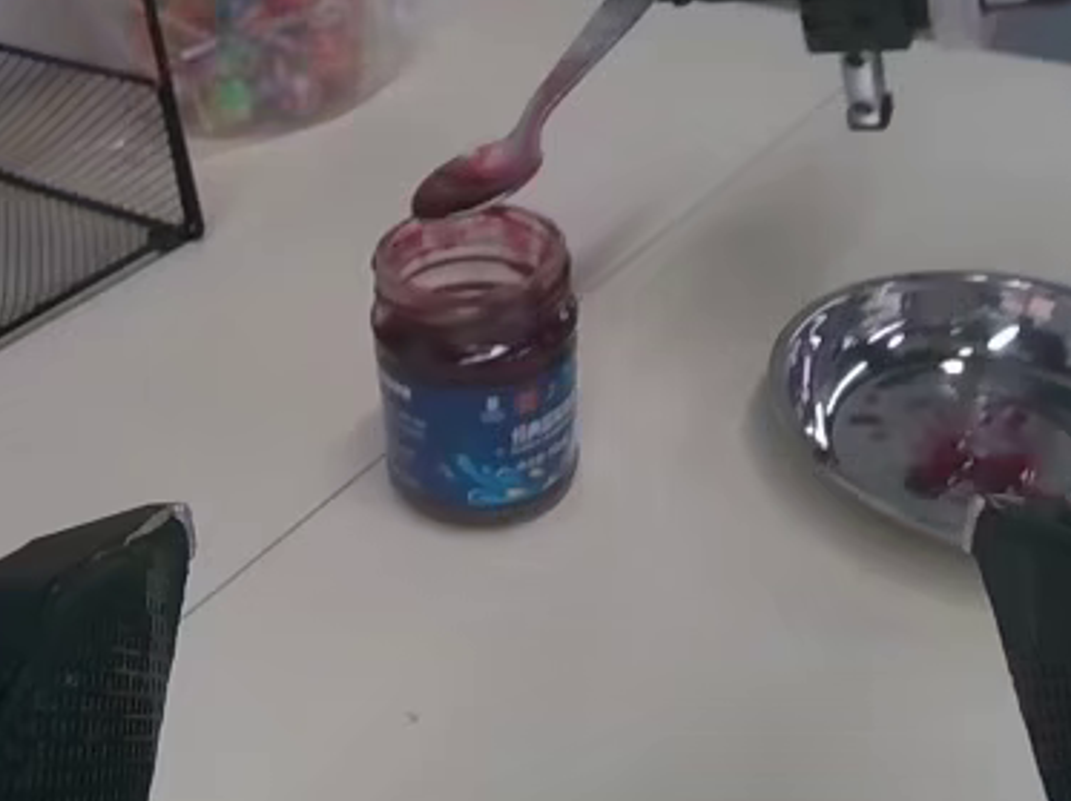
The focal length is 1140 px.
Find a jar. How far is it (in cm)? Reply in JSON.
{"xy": [475, 317], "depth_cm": 29.0}
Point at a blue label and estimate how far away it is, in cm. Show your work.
Location: (469, 446)
Endpoints: (390, 446), (576, 429)
Size in pixels = sqrt((576 - 390)^2 + (446 - 429)^2) = 187 px
Physical size ≈ 5.3 cm
Depth = focal length * physical size / size in pixels = 1140 * 5.3 / 187 = 32.3 cm
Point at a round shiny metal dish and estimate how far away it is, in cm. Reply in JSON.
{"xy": [934, 389], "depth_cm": 36.5}
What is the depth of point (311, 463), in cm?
35.8
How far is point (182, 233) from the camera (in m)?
0.474
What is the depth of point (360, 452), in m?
0.362
